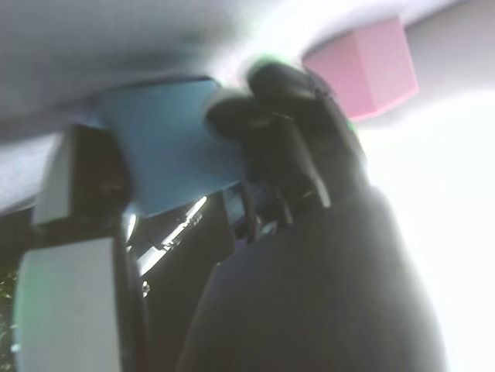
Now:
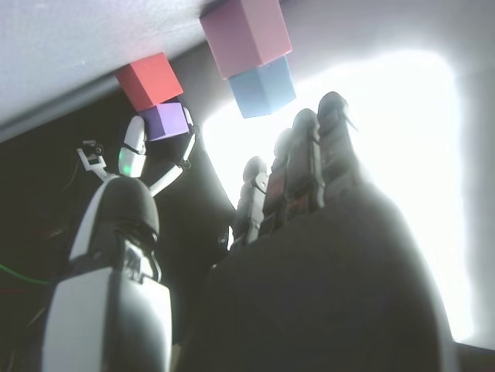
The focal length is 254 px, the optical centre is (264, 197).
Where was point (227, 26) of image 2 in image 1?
[336, 68]
